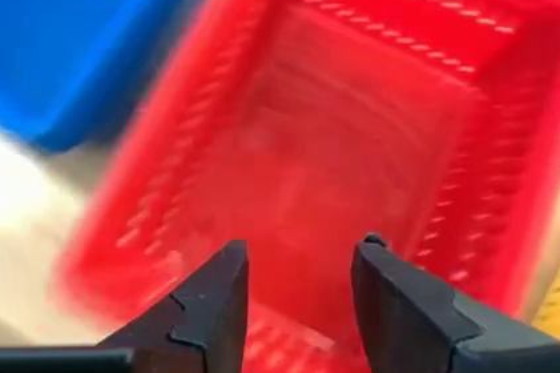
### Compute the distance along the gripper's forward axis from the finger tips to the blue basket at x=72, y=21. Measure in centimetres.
26.1

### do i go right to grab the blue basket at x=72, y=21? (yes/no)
no

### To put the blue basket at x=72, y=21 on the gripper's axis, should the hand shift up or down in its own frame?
up

